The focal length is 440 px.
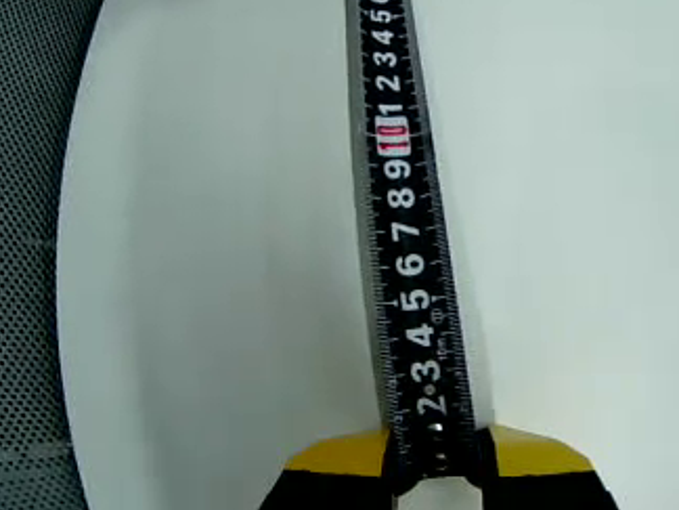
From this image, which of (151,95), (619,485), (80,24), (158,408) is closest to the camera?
(619,485)

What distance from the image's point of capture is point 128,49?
7.23 inches

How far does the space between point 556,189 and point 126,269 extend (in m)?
0.160

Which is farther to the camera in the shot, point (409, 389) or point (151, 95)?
point (151, 95)

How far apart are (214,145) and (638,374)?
16.9 centimetres

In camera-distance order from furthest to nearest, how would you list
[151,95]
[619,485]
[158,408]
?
[151,95], [158,408], [619,485]

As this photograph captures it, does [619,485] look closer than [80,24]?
Yes

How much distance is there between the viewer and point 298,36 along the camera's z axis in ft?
0.527

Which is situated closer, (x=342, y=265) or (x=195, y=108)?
(x=342, y=265)

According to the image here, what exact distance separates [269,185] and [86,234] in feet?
0.293

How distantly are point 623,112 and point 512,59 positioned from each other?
45 millimetres

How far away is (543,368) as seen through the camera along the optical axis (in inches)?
4.84

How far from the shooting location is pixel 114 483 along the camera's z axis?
0.501 ft

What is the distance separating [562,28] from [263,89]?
11.7 centimetres

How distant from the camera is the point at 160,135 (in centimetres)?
16.9

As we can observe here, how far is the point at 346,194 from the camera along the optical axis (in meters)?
0.146

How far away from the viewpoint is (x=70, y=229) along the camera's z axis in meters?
0.174

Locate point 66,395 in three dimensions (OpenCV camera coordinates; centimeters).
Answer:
(-12.4, 6.3, 16.4)

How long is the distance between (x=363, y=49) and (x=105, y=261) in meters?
0.129

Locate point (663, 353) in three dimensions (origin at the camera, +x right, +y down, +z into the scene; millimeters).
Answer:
(102, 35, 113)

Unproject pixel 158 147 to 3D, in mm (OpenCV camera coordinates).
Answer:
(-75, -41, 168)

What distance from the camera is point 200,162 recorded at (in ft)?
0.529

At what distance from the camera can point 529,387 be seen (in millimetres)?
123
